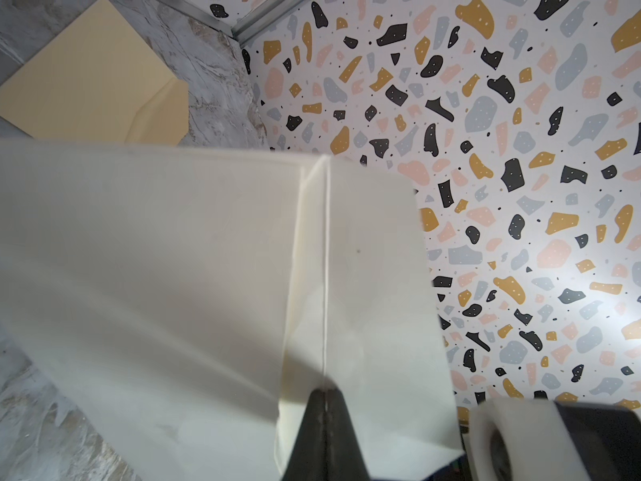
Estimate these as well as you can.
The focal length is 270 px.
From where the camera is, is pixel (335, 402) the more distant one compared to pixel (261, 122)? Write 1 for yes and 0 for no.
0
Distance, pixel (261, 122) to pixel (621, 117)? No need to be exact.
Around 66 cm.
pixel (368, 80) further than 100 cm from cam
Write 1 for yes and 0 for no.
0
